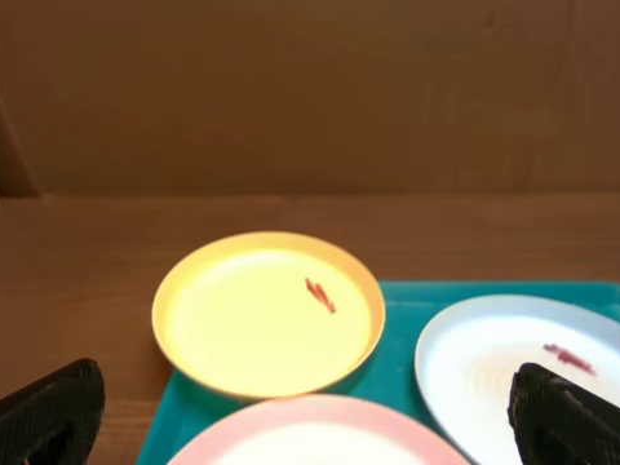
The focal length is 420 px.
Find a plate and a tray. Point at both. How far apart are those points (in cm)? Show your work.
Plate: at (270, 310), depth ≈ 36.0 cm
Tray: at (381, 381), depth ≈ 30.9 cm
Gap in the image plane ≈ 9.7 cm
Depth gap = 36.0 - 30.9 = 5.1 cm
Straight-line distance = sqrt(gap in the image plane^2 + depth gap^2) = sqrt(9.7^2 + 5.1^2) = 11.0 cm
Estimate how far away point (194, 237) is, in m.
0.512
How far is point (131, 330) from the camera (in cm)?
36.7
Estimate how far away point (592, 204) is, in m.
0.569
